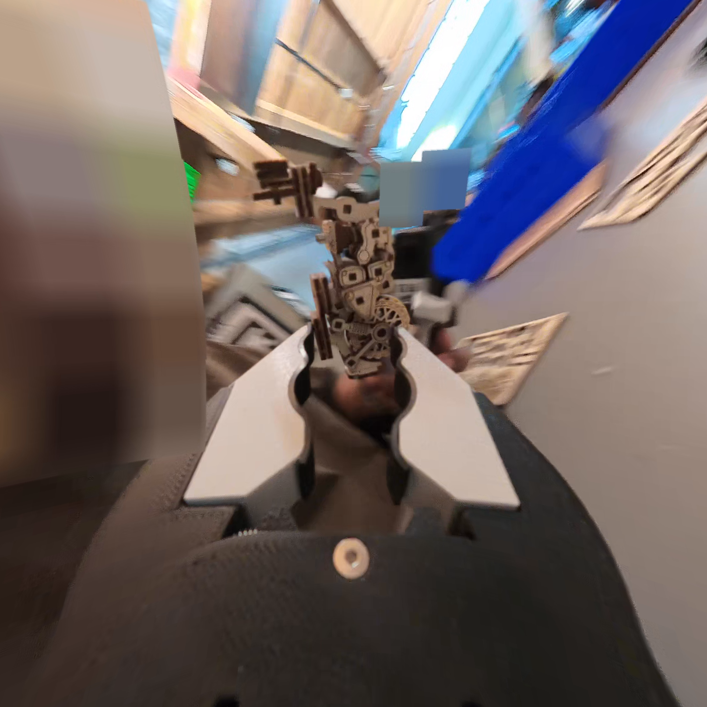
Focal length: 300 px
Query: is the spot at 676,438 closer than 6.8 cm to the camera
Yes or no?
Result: no
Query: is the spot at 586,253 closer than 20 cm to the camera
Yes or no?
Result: no
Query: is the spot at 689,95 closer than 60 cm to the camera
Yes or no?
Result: yes
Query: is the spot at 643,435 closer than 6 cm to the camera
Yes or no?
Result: no
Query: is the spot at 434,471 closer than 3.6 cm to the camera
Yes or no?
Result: no
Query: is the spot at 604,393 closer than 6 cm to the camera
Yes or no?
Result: no
